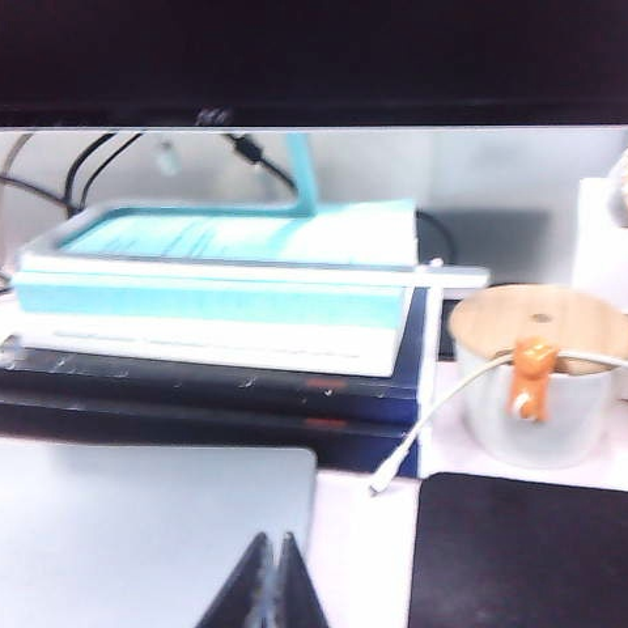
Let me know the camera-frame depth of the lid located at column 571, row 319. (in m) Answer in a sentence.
The range from the camera to the lid located at column 571, row 319 is 0.347m.

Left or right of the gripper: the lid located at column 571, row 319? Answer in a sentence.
Compared with the jaws, the lid located at column 571, row 319 is off to the right.

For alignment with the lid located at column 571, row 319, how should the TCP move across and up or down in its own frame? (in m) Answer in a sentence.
The sideways and vertical offset from the gripper's axis to the lid located at column 571, row 319 is 0.141m to the right and 0.104m down.

